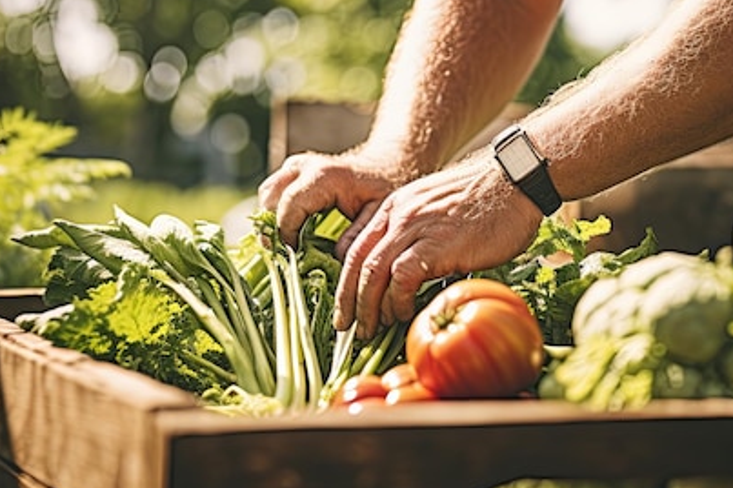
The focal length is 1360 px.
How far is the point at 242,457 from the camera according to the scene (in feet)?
5.40

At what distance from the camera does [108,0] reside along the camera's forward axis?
26.6 metres

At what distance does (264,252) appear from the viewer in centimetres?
281

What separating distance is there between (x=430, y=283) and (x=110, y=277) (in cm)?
62

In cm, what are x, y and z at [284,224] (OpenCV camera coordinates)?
(-17, -4, 281)

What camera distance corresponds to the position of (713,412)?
1.71 meters

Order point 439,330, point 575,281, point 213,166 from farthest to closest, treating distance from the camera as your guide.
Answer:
point 213,166, point 575,281, point 439,330

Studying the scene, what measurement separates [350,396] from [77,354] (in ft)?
1.43

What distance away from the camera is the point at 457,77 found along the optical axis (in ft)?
11.1

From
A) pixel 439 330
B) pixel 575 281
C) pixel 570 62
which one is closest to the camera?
pixel 439 330

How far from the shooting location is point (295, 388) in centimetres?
236

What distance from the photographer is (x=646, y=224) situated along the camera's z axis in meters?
4.87

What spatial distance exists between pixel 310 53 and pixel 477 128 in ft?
66.6

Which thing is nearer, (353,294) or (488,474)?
(488,474)

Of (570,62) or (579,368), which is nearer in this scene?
(579,368)

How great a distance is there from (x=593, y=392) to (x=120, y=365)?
90cm

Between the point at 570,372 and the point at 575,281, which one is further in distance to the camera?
the point at 575,281

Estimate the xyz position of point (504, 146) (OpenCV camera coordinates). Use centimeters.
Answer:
(25, -18, 245)

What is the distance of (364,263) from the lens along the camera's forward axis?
8.12 feet

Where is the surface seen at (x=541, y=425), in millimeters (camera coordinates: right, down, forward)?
(217, 225, 1684)

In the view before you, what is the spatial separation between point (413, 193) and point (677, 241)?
268 cm

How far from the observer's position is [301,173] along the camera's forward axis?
9.45ft

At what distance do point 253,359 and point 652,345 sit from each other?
94cm
